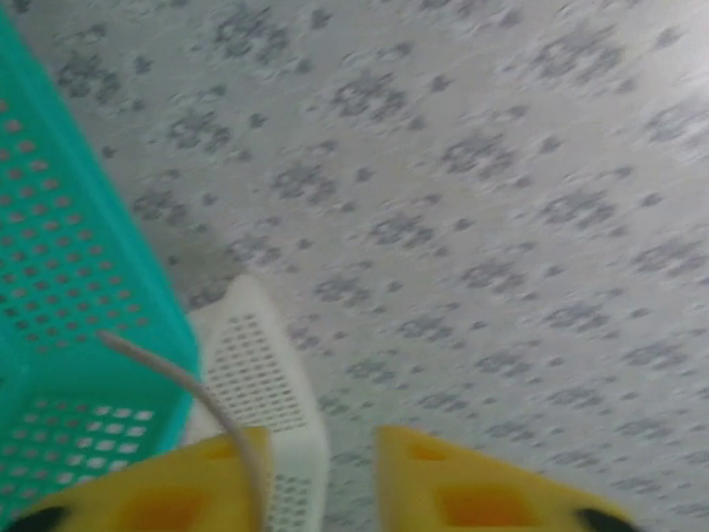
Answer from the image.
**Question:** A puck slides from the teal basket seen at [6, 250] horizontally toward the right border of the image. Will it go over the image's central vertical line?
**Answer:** yes

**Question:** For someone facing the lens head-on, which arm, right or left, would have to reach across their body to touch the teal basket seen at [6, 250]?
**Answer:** left

